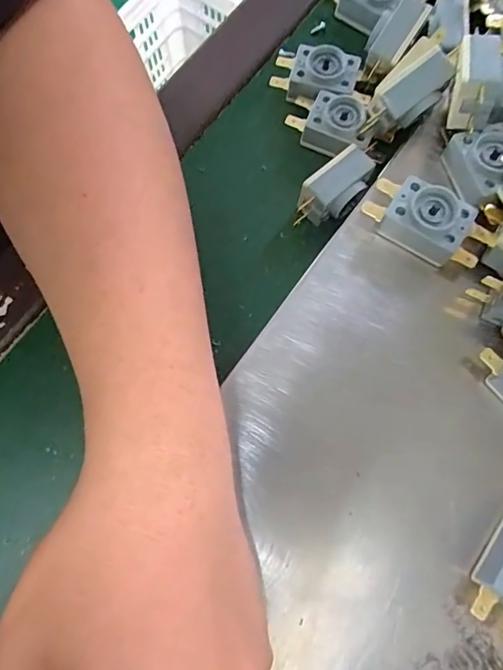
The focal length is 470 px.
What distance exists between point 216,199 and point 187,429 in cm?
15.3

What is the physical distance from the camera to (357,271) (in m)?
0.230

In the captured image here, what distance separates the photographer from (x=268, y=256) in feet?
0.849

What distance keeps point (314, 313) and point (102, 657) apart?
0.155m

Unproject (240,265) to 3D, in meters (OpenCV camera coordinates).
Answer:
(-0.006, -0.039, 0.260)

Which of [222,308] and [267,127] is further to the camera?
[267,127]

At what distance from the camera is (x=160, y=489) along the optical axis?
0.506ft

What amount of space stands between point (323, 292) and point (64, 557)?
0.502 ft

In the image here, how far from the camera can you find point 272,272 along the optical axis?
25.6 cm

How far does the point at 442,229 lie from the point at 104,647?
0.202m

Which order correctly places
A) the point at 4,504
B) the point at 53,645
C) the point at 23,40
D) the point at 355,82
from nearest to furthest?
the point at 53,645, the point at 23,40, the point at 4,504, the point at 355,82

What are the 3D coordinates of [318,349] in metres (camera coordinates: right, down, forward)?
(0.032, 0.007, 0.224)

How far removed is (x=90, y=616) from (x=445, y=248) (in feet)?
0.651

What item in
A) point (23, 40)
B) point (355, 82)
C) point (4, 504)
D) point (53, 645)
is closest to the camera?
point (53, 645)

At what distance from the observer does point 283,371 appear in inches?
8.75

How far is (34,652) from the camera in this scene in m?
0.140

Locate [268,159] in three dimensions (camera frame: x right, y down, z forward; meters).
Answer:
(0.010, -0.102, 0.272)

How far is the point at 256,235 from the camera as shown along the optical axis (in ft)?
0.859

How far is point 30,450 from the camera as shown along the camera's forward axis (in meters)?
0.231

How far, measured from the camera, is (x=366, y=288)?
22.8cm

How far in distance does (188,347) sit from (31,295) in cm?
11.2

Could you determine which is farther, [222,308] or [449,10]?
[449,10]

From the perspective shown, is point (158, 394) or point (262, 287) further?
point (262, 287)
